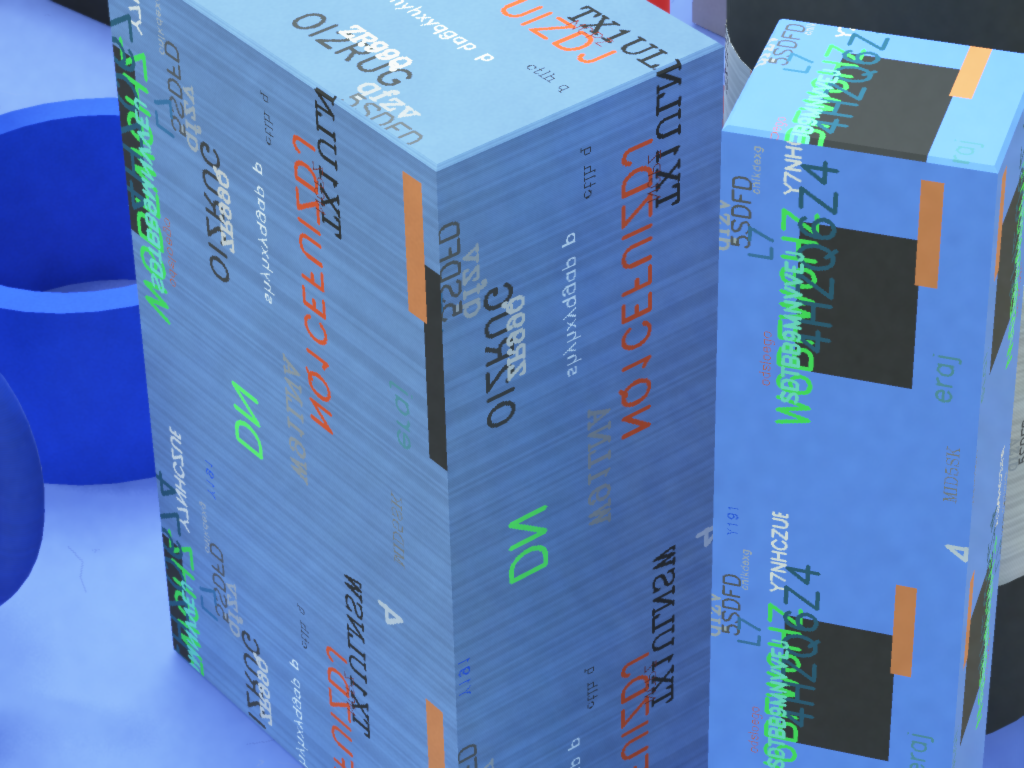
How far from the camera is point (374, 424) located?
612mm

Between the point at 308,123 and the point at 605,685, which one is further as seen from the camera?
the point at 605,685

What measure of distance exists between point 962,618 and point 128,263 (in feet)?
1.05

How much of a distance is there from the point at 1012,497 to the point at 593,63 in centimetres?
13.9

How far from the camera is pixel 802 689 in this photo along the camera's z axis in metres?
0.60

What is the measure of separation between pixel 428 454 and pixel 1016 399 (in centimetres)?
12.3

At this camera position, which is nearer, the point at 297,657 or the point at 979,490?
the point at 979,490

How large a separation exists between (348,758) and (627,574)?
74 mm

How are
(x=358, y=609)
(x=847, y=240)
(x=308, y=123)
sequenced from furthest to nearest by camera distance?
(x=358, y=609) → (x=308, y=123) → (x=847, y=240)

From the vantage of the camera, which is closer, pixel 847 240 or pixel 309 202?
pixel 847 240

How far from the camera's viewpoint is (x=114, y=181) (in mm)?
825

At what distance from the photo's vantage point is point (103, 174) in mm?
824

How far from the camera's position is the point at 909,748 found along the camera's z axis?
1.963ft

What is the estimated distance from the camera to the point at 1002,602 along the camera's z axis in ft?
2.23

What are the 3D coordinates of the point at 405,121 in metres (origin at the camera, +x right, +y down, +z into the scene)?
(-0.018, -0.044, 0.572)

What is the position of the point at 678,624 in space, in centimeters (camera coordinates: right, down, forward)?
(3.3, 4.7, 66.2)

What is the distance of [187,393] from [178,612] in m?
0.07

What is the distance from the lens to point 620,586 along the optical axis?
644 millimetres

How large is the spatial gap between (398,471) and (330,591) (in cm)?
5.0

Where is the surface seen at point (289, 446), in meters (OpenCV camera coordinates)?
(-0.042, 0.012, 0.643)

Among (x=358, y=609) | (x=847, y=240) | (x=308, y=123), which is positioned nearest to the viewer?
(x=847, y=240)

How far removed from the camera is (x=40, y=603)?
29.14 inches

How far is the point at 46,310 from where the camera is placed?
747mm
